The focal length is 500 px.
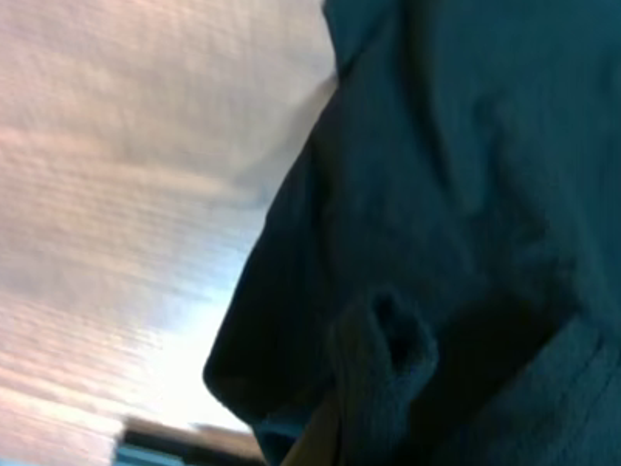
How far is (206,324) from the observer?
0.36 m

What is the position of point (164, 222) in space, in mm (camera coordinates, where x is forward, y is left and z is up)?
(340, 94, 7)

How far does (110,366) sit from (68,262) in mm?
81

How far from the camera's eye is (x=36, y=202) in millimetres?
345

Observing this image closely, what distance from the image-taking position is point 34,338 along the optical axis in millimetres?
376

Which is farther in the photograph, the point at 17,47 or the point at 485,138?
the point at 17,47

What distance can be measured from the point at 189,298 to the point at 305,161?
0.13m

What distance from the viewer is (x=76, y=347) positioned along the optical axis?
375 millimetres

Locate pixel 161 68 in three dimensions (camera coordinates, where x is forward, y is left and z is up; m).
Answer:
(0.311, 0.088, 0.098)

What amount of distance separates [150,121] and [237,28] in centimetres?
7.8

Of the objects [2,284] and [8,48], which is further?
[2,284]

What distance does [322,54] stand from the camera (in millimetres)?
299

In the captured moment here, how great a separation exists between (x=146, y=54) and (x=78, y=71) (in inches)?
1.72

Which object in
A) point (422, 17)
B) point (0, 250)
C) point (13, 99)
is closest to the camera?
point (422, 17)

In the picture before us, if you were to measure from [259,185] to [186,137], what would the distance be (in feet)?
0.17

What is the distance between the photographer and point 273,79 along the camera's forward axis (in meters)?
0.31

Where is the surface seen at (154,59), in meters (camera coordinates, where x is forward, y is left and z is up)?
(0.310, 0.092, 0.103)

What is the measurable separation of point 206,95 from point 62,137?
0.10 metres

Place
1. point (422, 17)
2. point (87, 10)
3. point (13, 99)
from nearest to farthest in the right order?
point (422, 17) → point (87, 10) → point (13, 99)

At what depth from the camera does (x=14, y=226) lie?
0.35 metres

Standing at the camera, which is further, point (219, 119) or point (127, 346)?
point (127, 346)

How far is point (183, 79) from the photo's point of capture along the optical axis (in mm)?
312

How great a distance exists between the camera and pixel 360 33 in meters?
0.29
